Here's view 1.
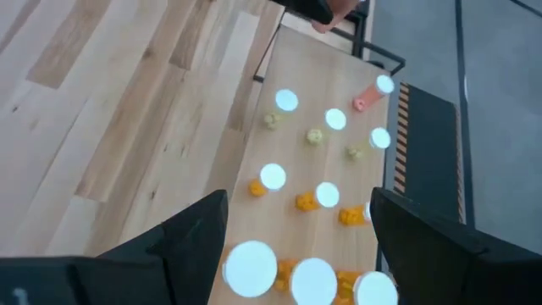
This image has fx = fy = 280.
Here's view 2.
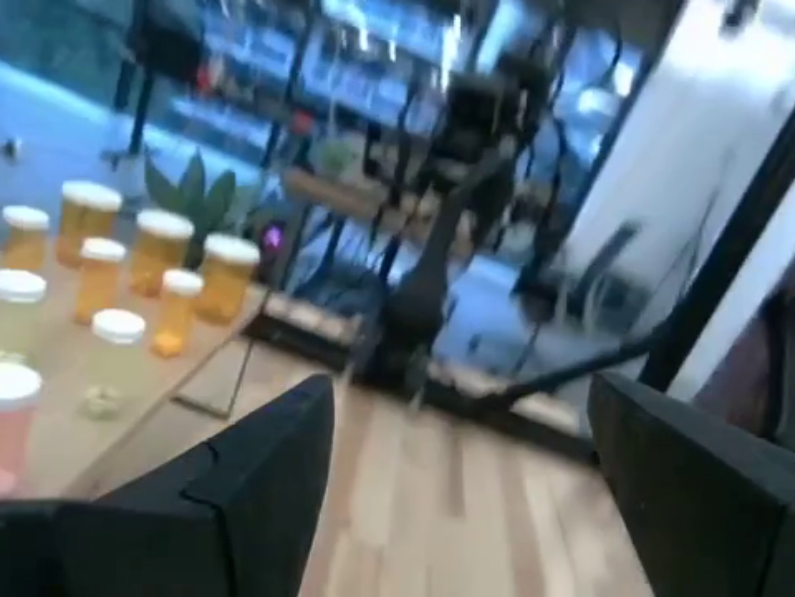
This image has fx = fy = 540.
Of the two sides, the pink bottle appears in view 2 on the left.
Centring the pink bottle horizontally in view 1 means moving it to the left.
